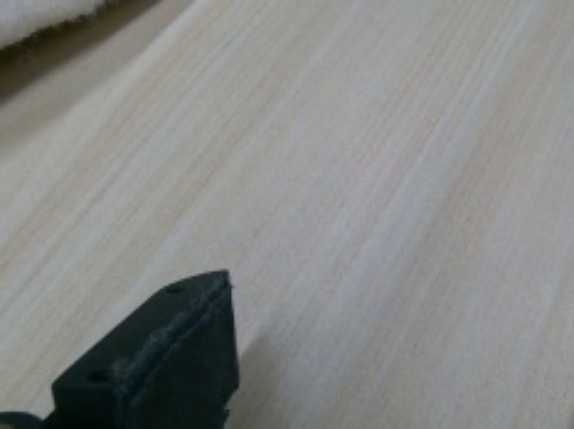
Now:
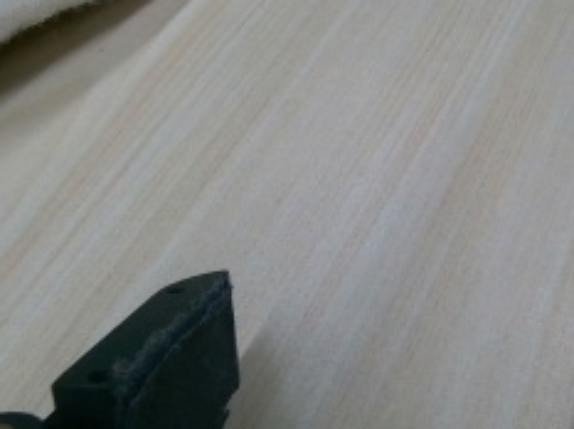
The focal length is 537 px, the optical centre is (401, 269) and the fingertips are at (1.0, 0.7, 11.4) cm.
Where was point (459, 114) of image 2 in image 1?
[449, 141]
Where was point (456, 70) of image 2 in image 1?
[448, 94]
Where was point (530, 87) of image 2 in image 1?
[524, 114]
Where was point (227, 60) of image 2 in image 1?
[212, 80]
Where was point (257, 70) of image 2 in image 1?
[243, 90]
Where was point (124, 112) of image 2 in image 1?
[103, 133]
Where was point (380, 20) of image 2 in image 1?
[371, 40]
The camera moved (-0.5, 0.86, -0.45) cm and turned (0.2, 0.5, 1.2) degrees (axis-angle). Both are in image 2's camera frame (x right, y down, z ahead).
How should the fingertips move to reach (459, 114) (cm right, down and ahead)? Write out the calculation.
Match in image 1: (449, 141)
Lens distortion: small
With the camera's turn undone = (449, 141) rotated by (-0.2, -0.5, -1.2) degrees = (442, 142)
Shift in y = 142 - 114 = 28 px
Pixels from centre = 142 - 269 = -127 px
Depth = (focal length * move down - pixels from centre * move ahead) / shift = (537 * 0.86 - (-127) * (-0.45)) / 28 = (461.82 - 57.15) / 28 = 404.67 / 28 = 14.5 cm
Right of the camera = (x - centre x) * depth / focal length = (459 - 401) * 14.5 / 537 = 1.6 cm
Down from the camera = (y - centre y) * depth / focal length = (114 - 269) * 14.5 / 537 = -4.2 cm
From the fingertips = (right, down, depth) - fingertips = (1.6, -4.2, 14.5) - (1.0, 0.7, 11.4) = (0.6, -4.9, 3.1) cm
Between the fingers? no
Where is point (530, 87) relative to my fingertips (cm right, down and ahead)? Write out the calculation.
Match in image 1: (524, 114)
Lens distortion: small
With the camera's turn undone = (524, 114) rotated by (-0.2, -0.5, -1.2) degrees = (516, 114)
Shift in y = 114 - 87 = 27 px
Pixels from centre = 114 - 269 = -155 px
Depth = (focal length * move down - pixels from centre * move ahead) / shift = (537 * 0.86 - (-155) * (-0.45)) / 27 = (461.82 - 69.75) / 27 = 392.07 / 27 = 14.5 cm
Right of the camera = (x - centre x) * depth / focal length = (530 - 401) * 14.5 / 537 = 3.5 cm
Down from the camera = (y - centre y) * depth / focal length = (87 - 269) * 14.5 / 537 = -4.9 cm
From the fingertips = (right, down, depth) - fingertips = (3.5, -4.9, 14.5) - (1.0, 0.7, 11.4) = (2.5, -5.6, 3.1) cm
Between the fingers? no
